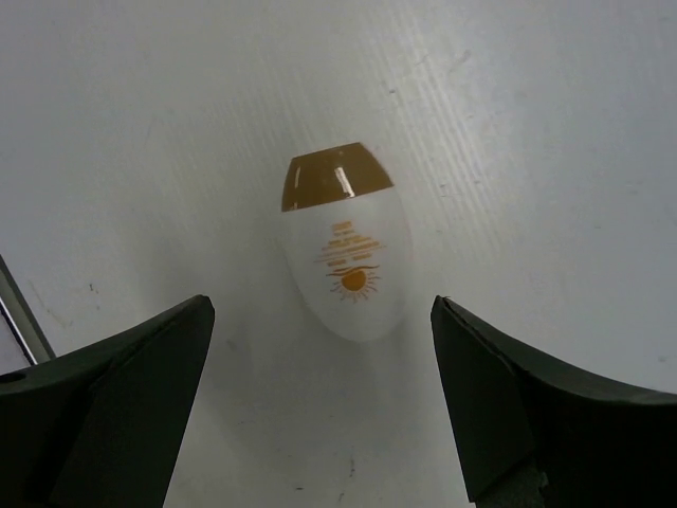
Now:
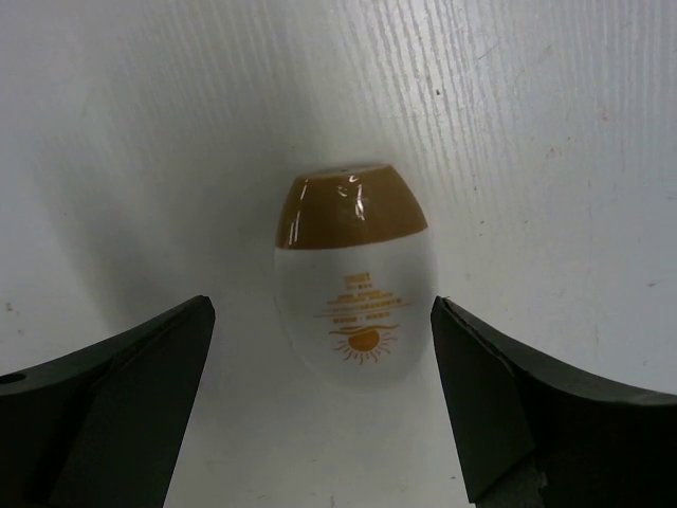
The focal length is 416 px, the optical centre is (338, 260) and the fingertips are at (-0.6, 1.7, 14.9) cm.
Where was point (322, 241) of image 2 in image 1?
[312, 201]
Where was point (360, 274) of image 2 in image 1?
[343, 222]
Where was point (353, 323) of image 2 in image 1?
[343, 265]
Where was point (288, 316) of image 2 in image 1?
[295, 269]
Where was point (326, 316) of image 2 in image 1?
[322, 261]
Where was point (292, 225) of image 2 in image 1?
[291, 194]
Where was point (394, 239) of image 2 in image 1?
[367, 194]
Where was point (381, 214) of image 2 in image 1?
[355, 175]
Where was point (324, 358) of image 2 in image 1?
[325, 300]
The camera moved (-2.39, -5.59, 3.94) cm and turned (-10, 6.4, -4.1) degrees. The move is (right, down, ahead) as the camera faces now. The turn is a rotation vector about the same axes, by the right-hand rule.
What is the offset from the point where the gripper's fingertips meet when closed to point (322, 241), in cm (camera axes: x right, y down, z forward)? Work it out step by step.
Match in image 1: (312, 201)
Lens distortion: small
Corrected for the turn = (312, 201) rotated by (10, -6.4, 4.1) degrees = (270, 119)
Shift in y = 119 - 241 = -122 px
Pixels from centre = 119 - 260 = -141 px
Depth = (focal length * move down - pixels from centre * move ahead) / shift = (416 * (-5.59) - (-141) * 3.94) / (-122) = (-2325.44 - (-555.54)) / (-122) = -1769.9 / (-122) = 14.5 cm
Right of the camera = (x - centre x) * depth / focal length = (322 - 338) * 14.5 / 416 = -0.6 cm
Down from the camera = (y - centre y) * depth / focal length = (241 - 260) * 14.5 / 416 = -0.7 cm
From the fingertips = (right, down, depth) - fingertips = (-0.6, -0.7, 14.5) - (-0.6, 1.7, 14.9) = (0.0, -2.4, -0.4) cm
Would the fingertips close on that exact spot? no
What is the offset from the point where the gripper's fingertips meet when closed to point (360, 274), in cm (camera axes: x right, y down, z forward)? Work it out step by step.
Match in image 1: (343, 222)
Lens distortion: small
Corrected for the turn = (343, 222) rotated by (10, -6.4, 4.1) degrees = (301, 145)
Shift in y = 145 - 274 = -129 px
Pixels from centre = 145 - 260 = -115 px
Depth = (focal length * move down - pixels from centre * move ahead) / shift = (416 * (-5.59) - (-115) * 3.94) / (-129) = (-2325.44 - (-453.1)) / (-129) = -1872.34 / (-129) = 14.5 cm
Right of the camera = (x - centre x) * depth / focal length = (360 - 338) * 14.5 / 416 = 0.8 cm
Down from the camera = (y - centre y) * depth / focal length = (274 - 260) * 14.5 / 416 = 0.5 cm
From the fingertips = (right, down, depth) - fingertips = (0.8, 0.5, 14.5) - (-0.6, 1.7, 14.9) = (1.4, -1.2, -0.4) cm
Would the fingertips close on that exact spot? maybe
